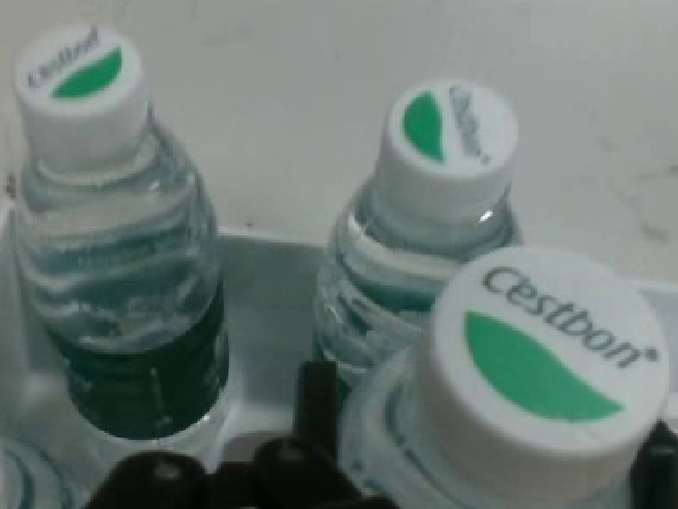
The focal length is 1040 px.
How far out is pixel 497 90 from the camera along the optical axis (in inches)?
20.46

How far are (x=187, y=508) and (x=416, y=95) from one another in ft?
0.50

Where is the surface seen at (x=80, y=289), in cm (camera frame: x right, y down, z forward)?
(-7.4, 1.0, 29.7)

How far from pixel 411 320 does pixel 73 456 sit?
181 millimetres

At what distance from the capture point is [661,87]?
526mm

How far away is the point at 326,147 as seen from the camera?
0.49 meters

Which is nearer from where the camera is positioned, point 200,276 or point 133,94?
point 133,94

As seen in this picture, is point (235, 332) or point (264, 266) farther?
point (235, 332)

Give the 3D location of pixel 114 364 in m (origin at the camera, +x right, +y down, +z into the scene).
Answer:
(-0.070, 0.035, 0.324)

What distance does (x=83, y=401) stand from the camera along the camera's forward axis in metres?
0.35

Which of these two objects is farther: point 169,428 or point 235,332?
point 235,332

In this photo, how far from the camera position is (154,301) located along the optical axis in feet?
1.00

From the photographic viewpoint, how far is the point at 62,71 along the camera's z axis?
0.26 meters

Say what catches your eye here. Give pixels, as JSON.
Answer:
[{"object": "water bottle", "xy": [542, 364]}]

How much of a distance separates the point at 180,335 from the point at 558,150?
0.24 m

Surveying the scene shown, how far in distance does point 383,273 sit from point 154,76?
278mm

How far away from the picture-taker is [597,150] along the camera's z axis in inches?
19.68

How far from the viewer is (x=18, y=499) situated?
0.22 m
